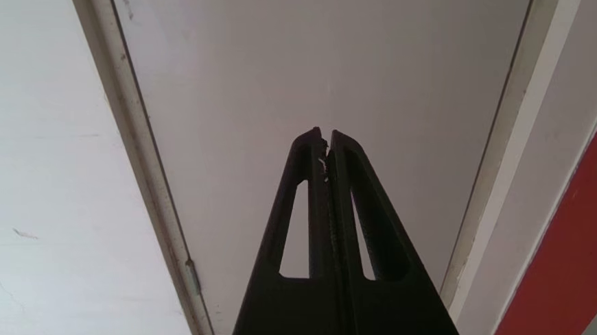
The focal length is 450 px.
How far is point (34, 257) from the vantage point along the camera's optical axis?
0.777 m

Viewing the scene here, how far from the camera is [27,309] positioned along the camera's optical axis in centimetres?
87.0

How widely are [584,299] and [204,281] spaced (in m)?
0.640

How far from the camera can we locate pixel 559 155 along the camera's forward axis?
594 millimetres

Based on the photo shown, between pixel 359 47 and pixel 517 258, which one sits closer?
pixel 359 47

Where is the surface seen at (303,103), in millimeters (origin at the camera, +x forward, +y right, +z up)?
(603, 6, 86)

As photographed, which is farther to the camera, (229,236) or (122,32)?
(229,236)

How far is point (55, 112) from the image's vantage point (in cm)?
59.9

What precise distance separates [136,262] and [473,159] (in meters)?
0.589

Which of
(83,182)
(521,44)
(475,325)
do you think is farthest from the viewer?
(475,325)

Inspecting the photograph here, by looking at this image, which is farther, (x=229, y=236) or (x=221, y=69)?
(x=229, y=236)

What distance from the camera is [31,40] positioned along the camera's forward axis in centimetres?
53.6

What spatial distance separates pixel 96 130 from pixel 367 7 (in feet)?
1.320

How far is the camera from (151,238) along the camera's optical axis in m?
0.751

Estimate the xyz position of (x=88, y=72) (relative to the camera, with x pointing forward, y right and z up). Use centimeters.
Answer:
(56.4, -27.2, 12.3)

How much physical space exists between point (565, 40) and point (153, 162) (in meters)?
0.566

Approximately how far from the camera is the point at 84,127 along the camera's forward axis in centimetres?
61.5

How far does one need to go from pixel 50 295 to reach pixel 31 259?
0.340 ft

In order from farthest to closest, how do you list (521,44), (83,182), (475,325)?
(475,325), (83,182), (521,44)

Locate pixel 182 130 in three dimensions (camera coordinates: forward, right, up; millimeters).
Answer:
(642, -170, 54)

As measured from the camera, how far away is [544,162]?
602 millimetres

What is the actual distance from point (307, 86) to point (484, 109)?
0.238 metres

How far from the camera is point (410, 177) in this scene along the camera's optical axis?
26.67 inches
